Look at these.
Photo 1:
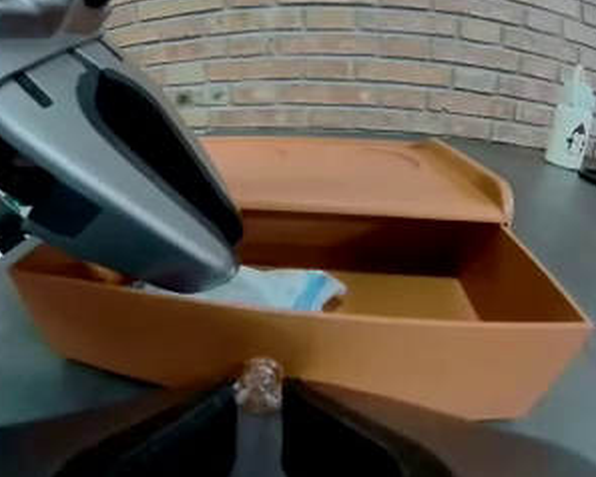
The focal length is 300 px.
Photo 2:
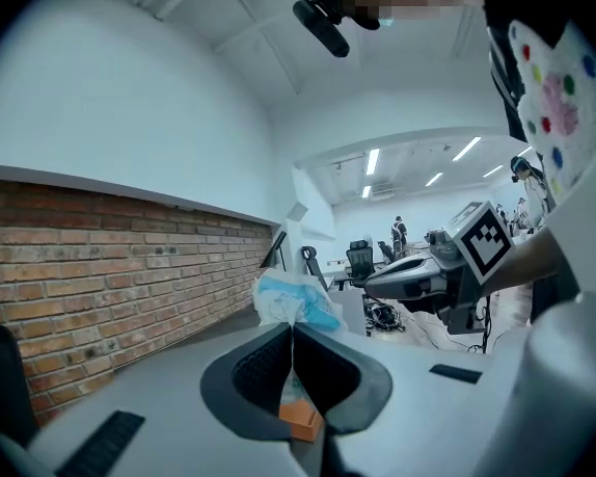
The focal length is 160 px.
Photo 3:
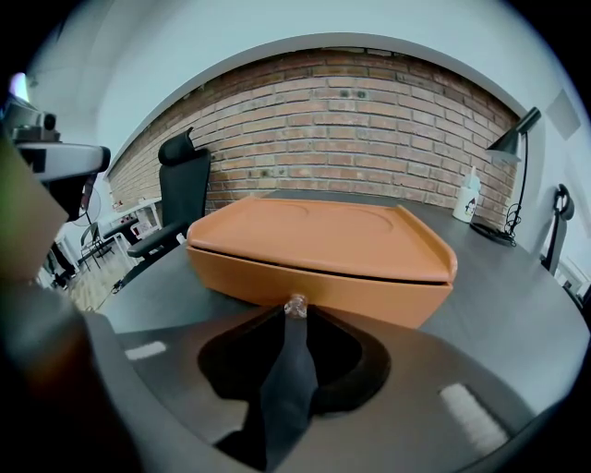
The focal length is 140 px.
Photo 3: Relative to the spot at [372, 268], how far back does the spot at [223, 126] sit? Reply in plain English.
It's 0.513 metres deeper.
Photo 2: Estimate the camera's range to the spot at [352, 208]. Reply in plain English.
Estimated at 5.363 metres.
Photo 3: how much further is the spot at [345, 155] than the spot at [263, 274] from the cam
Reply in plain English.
0.438 metres, approximately.
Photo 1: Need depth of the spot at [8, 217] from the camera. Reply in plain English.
Depth: 0.378 metres.
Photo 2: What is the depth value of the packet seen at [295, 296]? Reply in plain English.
The camera is 0.112 metres from the packet seen at [295, 296].
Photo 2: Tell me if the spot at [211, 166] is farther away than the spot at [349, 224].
No.
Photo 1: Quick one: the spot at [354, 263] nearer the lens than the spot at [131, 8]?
Yes.
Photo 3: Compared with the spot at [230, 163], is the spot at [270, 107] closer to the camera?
Yes.
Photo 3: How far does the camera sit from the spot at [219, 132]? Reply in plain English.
The camera is 0.635 metres from the spot at [219, 132].
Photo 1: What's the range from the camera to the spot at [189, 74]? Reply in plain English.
Approximately 0.701 metres.
